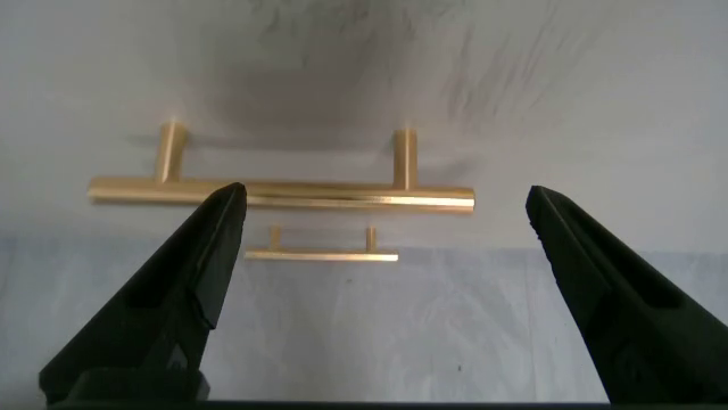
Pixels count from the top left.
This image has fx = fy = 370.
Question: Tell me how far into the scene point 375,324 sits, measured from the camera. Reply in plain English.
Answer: Point 375,324 sits 21.0 inches from the camera.

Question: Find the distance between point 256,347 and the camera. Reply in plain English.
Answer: The estimated depth of point 256,347 from the camera is 20.5 inches.

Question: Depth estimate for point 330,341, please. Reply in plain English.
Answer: The estimated depth of point 330,341 from the camera is 20.7 inches.

